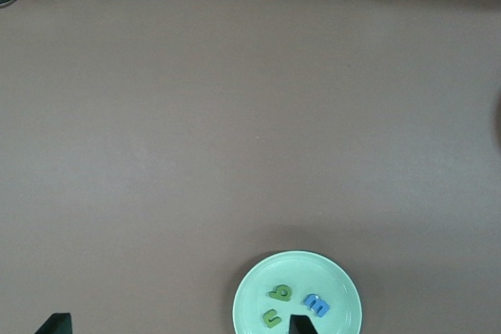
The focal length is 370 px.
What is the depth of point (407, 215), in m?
0.60
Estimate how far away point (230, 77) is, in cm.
61.2
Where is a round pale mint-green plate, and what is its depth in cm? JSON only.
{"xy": [307, 272], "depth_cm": 59.6}
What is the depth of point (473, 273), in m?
0.59
